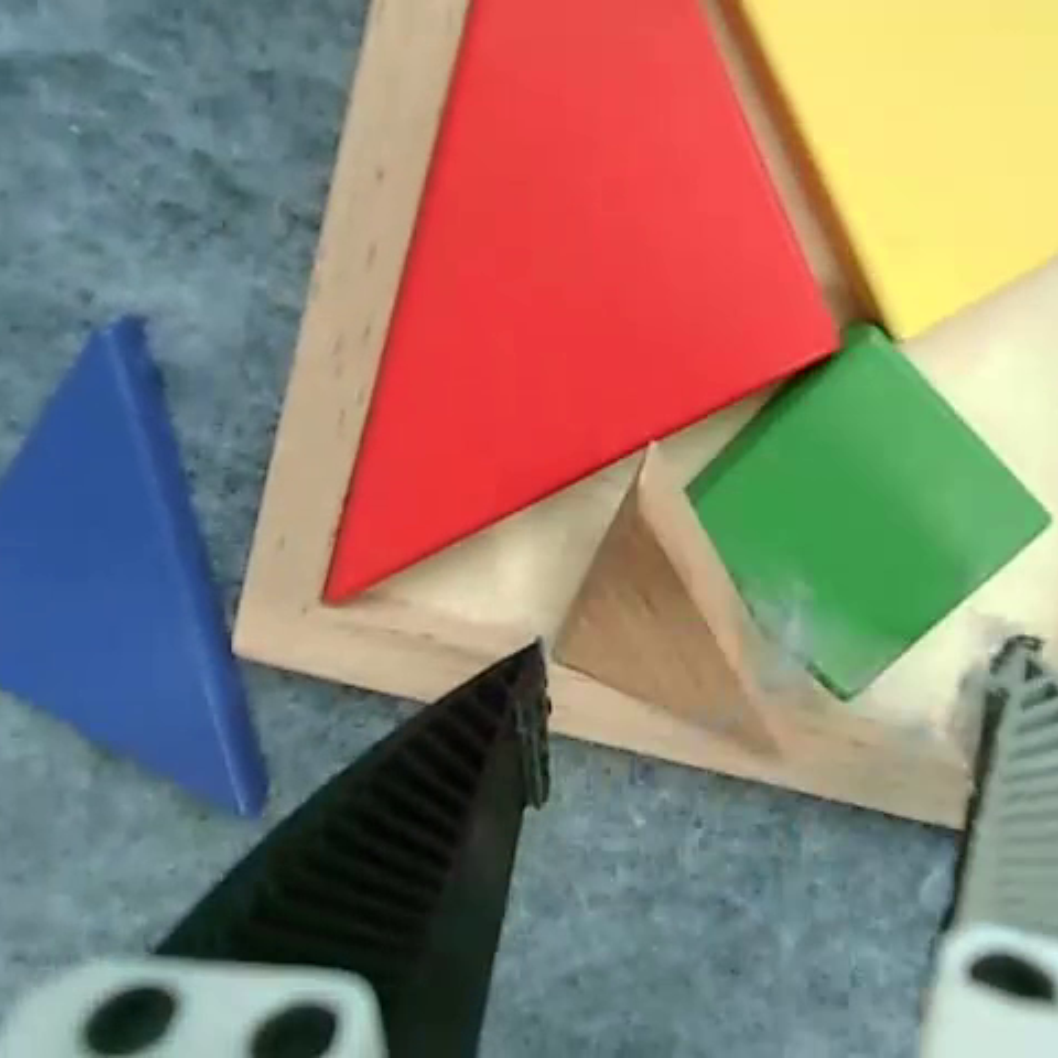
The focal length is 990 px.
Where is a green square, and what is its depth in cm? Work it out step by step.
Location: (858, 508)
Edges: (752, 606), (957, 418)
Size in pixels = √((957 - 752)² + (606 - 418)²) = 278 px
True size ≈ 3.3 cm
Distance = focal length × true size / size in pixels = 990 × 3.3 / 278 = 11.8 cm
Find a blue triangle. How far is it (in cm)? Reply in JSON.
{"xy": [76, 600], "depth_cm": 11.9}
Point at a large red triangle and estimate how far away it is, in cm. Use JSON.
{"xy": [609, 281], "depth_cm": 11.1}
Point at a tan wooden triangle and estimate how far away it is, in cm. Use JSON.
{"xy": [657, 627], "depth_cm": 12.2}
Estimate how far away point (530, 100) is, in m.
0.105
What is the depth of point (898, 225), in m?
0.111
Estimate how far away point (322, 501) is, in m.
0.119
